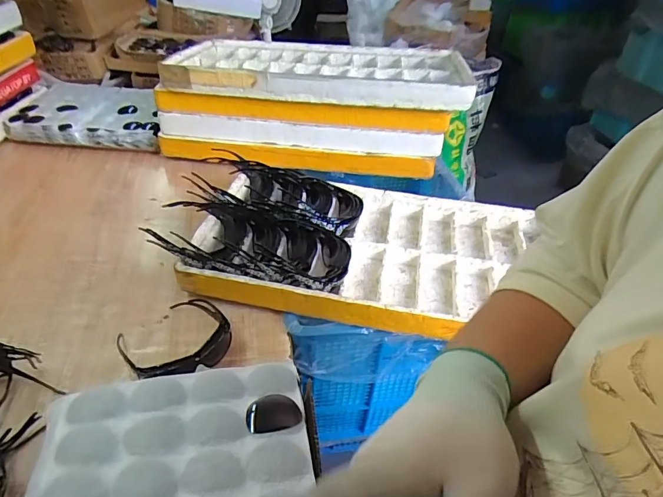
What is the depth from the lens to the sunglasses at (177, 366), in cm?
65.4
